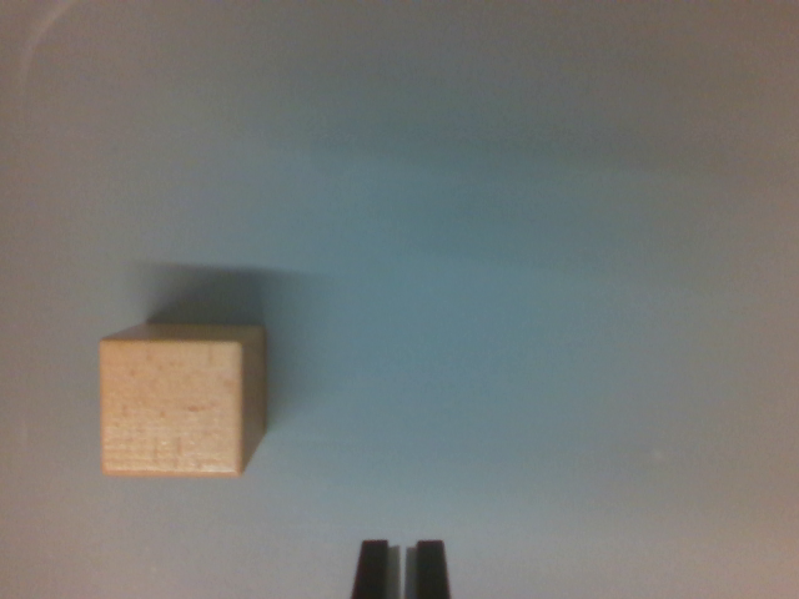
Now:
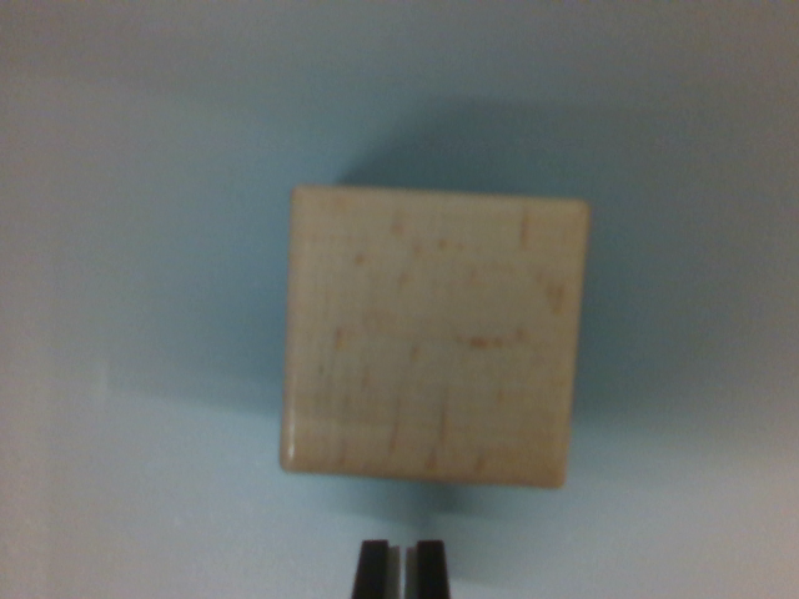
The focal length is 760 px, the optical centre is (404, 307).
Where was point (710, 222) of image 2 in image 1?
[353, 329]
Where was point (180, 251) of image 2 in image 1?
[63, 360]
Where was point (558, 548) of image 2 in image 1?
[287, 513]
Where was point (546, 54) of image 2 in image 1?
[257, 246]
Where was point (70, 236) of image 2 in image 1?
[1, 355]
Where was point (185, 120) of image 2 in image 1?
[62, 289]
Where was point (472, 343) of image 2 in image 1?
[190, 409]
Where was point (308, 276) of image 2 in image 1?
[109, 382]
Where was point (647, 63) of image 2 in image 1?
[311, 248]
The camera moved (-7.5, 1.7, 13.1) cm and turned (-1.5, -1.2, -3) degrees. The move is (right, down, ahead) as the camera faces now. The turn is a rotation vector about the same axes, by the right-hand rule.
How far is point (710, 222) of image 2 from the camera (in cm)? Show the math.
Match in image 1: (353, 329)
Lens distortion: small
Without the rotation = (353, 329) rotated by (1.5, 1.2, 3) degrees = (368, 307)
Disparity in x = 368 − 710 = -342 px
Pixels from centre = 368 − 404 = -36 px
Depth = (focal length × move right − pixels from centre × move ahead) ÷ disparity = (760 × (-7.5) − (-36) × 13.1) ÷ (-342) = (-5700 − (-471.6)) ÷ (-342) = -5228.4 ÷ (-342) = 15.3 cm
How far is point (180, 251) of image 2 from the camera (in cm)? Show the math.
Match in image 1: (63, 360)
Lens distortion: small
Without the rotation = (63, 360) rotated by (1.5, 1.2, 3) degrees = (81, 322)
Disparity in x = 81 − 180 = -99 px
Pixels from centre = 81 − 404 = -323 px
Depth = (focal length × move right − pixels from centre × move ahead) ÷ disparity = (760 × (-7.5) − (-323) × 13.1) ÷ (-99) = (-5700 − (-4231.3)) ÷ (-99) = -1468.7 ÷ (-99) = 14.8 cm
